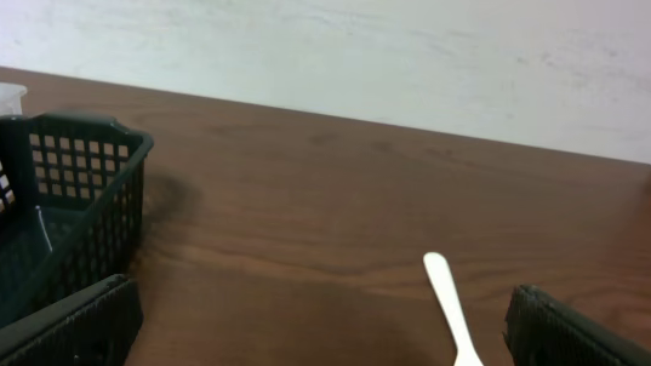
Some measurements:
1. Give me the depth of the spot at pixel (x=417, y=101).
583 millimeters from the camera.
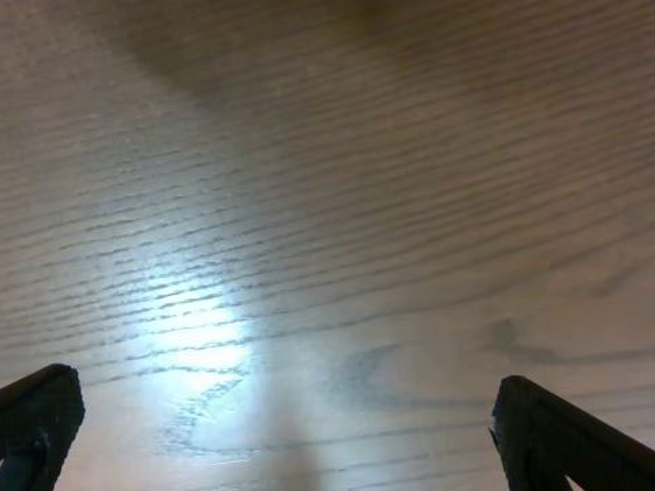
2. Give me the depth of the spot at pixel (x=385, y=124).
179 millimeters from the camera.
